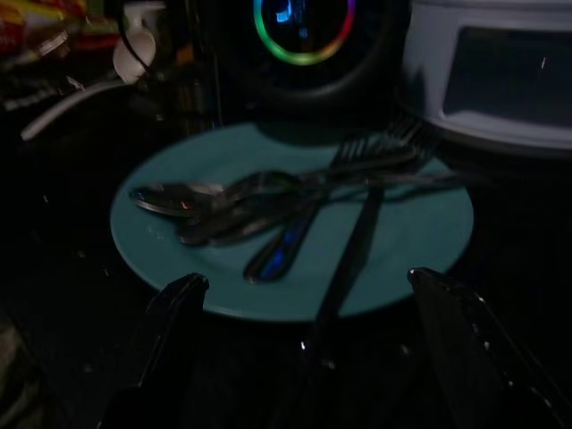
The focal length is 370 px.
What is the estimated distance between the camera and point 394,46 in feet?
0.821

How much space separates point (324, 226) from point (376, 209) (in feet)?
0.110

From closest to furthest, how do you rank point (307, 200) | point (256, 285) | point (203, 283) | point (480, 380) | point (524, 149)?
point (480, 380)
point (203, 283)
point (256, 285)
point (307, 200)
point (524, 149)

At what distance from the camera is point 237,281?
0.167 metres

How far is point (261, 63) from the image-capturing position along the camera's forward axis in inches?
10.82

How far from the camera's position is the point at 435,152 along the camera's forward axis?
11.40 inches

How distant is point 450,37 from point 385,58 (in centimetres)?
8.6

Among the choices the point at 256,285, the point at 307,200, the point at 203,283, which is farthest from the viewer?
the point at 307,200

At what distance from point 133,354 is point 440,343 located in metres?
0.072

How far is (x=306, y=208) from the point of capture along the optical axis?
0.213m

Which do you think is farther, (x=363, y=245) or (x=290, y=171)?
(x=290, y=171)

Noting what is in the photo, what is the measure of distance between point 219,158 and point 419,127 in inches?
7.36

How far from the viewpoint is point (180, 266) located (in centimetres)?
17.2

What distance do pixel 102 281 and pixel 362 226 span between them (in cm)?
13.7

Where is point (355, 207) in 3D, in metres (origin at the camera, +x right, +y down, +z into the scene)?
(0.039, -0.005, 0.216)

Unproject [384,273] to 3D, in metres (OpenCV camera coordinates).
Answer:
(0.043, 0.027, 0.165)

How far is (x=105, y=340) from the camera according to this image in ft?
0.495

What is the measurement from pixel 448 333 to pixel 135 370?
0.070 metres

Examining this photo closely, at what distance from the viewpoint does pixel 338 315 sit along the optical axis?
0.143m

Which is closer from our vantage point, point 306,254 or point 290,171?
point 306,254

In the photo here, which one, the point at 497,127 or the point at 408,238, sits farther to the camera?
the point at 497,127

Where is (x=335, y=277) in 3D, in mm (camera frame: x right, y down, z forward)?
(20, 28, 162)

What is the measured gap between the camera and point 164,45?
438mm
